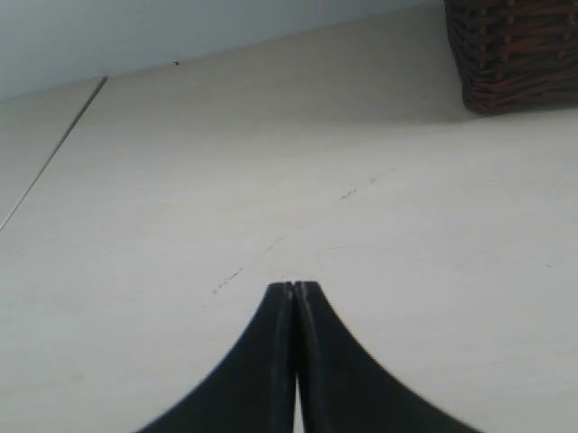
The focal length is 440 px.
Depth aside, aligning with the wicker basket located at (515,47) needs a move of 17.6cm right and 5.8cm up.
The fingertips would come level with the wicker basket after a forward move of 26.8cm.
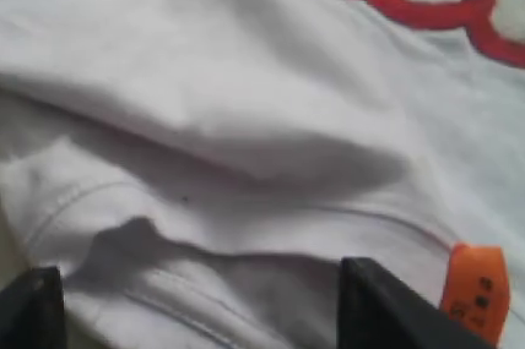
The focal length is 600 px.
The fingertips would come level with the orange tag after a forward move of 2.2cm.
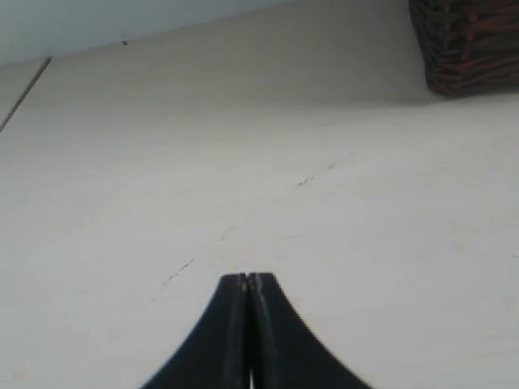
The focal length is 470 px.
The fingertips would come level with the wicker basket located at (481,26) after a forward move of 26.8cm.
